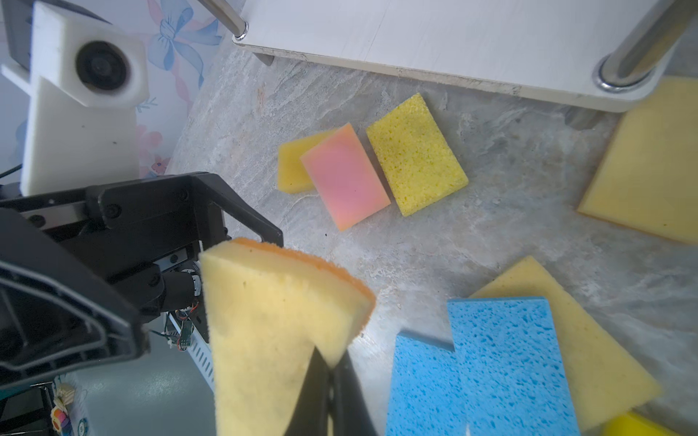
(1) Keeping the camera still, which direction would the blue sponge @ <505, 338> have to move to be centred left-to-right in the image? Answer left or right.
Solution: left
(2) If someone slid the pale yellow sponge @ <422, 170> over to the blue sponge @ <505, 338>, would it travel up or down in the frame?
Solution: down
